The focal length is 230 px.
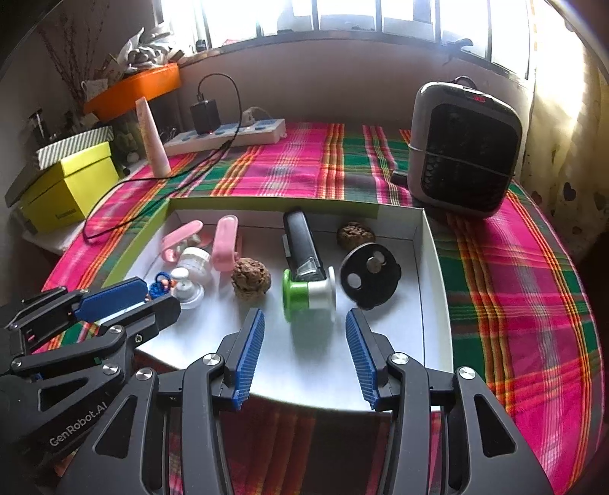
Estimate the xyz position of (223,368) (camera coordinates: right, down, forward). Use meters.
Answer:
(-0.028, 0.041, 0.074)

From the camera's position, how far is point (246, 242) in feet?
0.669

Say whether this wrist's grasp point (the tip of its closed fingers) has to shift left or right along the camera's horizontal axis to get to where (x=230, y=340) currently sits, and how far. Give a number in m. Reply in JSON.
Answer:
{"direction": "left", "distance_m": 0.031}

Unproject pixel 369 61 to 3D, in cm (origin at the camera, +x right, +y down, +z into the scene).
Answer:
(14.3, -41.9, 36.1)

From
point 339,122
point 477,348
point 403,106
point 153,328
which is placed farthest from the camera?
point 339,122

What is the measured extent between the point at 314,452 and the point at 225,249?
0.151 meters

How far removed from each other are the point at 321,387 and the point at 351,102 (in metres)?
0.539

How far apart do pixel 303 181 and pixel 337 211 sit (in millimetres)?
100

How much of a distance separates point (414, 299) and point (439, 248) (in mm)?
65

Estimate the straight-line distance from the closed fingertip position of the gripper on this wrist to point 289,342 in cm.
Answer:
2.5

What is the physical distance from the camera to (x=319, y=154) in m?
0.323

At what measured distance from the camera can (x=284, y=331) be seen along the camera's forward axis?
147 mm

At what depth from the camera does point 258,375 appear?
5.07 inches

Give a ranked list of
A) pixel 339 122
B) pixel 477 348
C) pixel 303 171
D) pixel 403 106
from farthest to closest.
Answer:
pixel 339 122 > pixel 403 106 > pixel 303 171 > pixel 477 348

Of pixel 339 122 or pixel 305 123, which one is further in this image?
pixel 339 122

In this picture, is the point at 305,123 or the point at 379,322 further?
the point at 305,123

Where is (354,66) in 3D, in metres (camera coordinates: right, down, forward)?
(0.112, -0.411, 0.378)

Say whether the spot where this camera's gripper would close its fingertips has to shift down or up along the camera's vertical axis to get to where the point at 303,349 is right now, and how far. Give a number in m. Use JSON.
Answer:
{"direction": "down", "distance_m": 0.022}

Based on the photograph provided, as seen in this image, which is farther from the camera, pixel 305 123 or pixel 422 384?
pixel 305 123

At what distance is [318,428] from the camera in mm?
105

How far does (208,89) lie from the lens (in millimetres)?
458

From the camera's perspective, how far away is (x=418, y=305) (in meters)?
0.150

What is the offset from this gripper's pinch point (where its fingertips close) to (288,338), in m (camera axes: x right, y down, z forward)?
(-0.010, 0.017, 0.015)

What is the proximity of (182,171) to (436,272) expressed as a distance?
1.256ft

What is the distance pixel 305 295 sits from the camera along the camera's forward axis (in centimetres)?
13.6

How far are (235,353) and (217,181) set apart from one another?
0.263 metres

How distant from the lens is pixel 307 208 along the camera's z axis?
18.8cm
